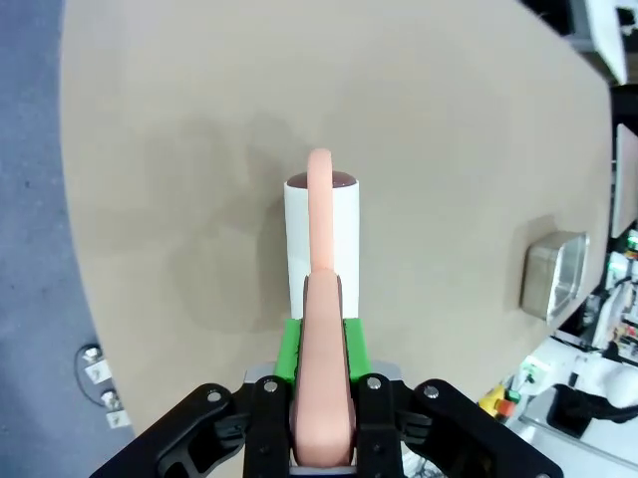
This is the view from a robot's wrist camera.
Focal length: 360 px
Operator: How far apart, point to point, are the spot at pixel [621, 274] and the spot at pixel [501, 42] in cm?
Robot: Approximately 185.1 centimetres.
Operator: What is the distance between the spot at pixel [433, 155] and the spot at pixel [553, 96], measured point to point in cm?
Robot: Approximately 35.7 centimetres.
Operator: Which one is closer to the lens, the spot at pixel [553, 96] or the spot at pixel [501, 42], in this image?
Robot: The spot at pixel [501, 42].
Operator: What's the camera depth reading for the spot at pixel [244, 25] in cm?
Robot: Approximately 20.1 centimetres.
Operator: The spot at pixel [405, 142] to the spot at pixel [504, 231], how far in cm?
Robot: Approximately 21.8 centimetres.
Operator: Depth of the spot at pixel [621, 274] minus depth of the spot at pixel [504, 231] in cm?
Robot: Approximately 105.2 centimetres.
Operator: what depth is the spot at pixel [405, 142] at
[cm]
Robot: Approximately 29.6 centimetres.
